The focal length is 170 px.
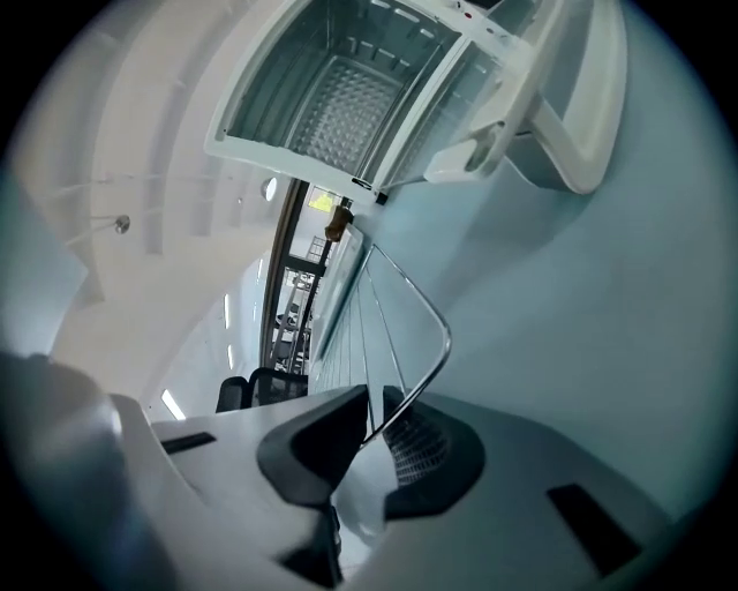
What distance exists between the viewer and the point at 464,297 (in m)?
0.088

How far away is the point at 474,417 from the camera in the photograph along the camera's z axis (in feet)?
0.204

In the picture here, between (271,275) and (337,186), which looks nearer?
(337,186)

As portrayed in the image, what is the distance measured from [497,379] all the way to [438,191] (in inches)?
5.67

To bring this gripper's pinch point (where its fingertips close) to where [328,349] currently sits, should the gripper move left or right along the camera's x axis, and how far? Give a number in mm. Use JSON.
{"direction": "left", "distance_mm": 83}

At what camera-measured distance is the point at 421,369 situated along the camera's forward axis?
0.340ft

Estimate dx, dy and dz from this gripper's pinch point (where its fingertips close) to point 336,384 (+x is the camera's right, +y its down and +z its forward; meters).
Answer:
(-0.048, 0.075, 0.140)

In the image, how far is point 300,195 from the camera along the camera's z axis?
62.7cm

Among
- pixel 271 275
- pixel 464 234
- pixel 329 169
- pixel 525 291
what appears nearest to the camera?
pixel 525 291

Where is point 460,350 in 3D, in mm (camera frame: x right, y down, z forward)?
(45, 25, 81)

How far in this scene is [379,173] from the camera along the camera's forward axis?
20.3 centimetres

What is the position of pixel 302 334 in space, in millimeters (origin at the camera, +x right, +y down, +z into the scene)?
(-435, 209, 1034)

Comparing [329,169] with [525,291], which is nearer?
[525,291]

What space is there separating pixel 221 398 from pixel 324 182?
1.042 meters

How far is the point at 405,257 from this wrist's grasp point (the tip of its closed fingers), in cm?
11.1

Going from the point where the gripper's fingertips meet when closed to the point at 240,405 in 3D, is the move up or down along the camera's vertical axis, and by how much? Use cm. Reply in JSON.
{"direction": "down", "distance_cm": 45.8}

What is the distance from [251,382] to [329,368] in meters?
0.761

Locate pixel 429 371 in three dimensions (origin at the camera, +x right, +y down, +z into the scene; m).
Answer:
(0.033, 0.040, 0.094)

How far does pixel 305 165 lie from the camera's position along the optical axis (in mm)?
178

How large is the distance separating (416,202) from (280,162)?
0.174 meters

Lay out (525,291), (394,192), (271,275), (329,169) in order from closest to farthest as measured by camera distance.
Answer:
1. (525,291)
2. (329,169)
3. (394,192)
4. (271,275)

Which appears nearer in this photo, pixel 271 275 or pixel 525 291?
pixel 525 291

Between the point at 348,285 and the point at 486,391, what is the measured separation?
0.246 m

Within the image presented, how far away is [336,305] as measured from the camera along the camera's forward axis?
289 millimetres

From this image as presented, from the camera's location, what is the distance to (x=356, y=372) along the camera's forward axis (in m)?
0.193

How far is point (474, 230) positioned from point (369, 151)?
0.249 m

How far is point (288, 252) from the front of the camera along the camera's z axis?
0.744 metres
